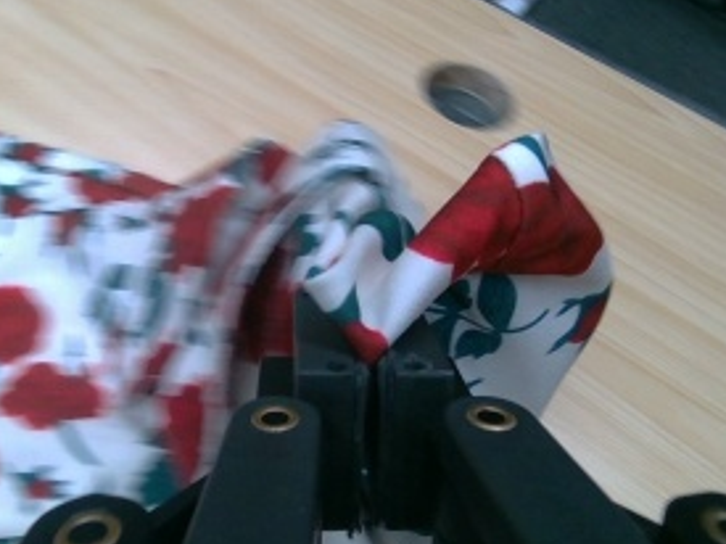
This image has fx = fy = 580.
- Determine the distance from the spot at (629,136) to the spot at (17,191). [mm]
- approx. 297 millimeters
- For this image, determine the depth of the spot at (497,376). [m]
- approx. 0.120 meters
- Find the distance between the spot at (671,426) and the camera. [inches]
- approx. 9.0 inches
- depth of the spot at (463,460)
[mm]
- approx. 63 millimeters
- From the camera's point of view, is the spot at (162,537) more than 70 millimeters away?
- no
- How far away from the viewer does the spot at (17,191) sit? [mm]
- approx. 210 millimeters
